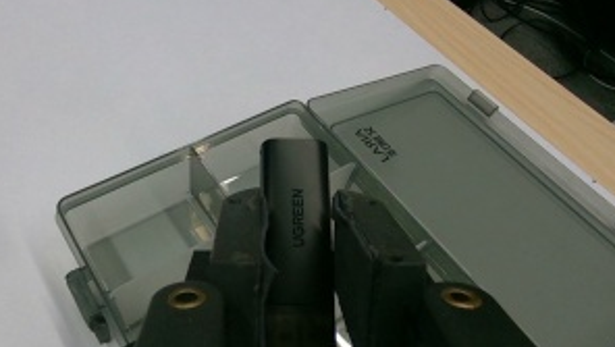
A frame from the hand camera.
**Question:** Does pixel <499, 17> or pixel <468, 92> sit farther from the camera?
**Answer:** pixel <499, 17>

**Question:** how far away is pixel <480, 248> from the camera in this shot
Measure in cm. Digits only.
**Answer:** 25.2

**Question:** Where in the image do you see the black UGREEN adapter, and how far from the camera (in cm)?
**Answer:** <296, 254>, 8.7 centimetres

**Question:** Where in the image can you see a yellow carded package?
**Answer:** Not found

